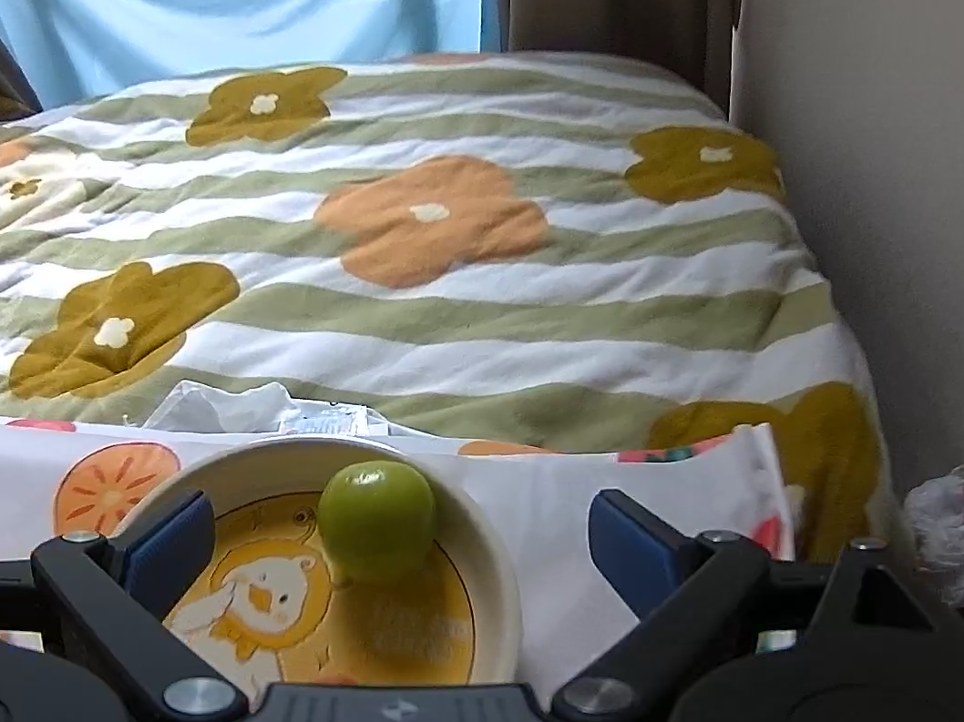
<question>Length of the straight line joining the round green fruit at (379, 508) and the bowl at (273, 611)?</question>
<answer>0.075 metres</answer>
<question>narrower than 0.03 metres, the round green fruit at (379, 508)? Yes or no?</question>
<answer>no</answer>
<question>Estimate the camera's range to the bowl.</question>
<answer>0.296 metres</answer>
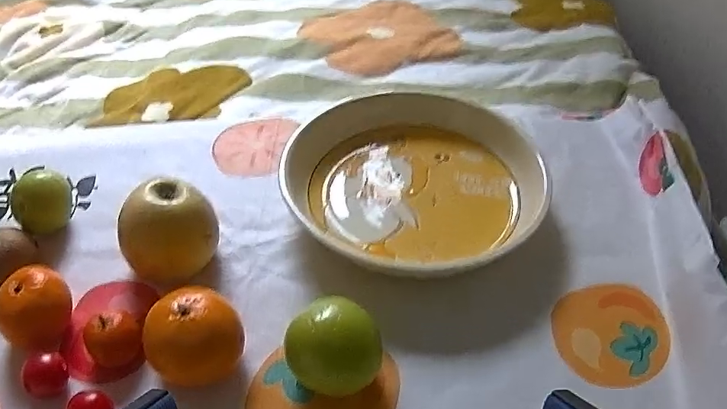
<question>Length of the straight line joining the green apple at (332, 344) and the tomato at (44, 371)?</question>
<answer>0.180 metres</answer>
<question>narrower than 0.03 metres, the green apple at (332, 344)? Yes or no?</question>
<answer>no</answer>
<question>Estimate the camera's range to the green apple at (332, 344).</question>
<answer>0.299 metres</answer>
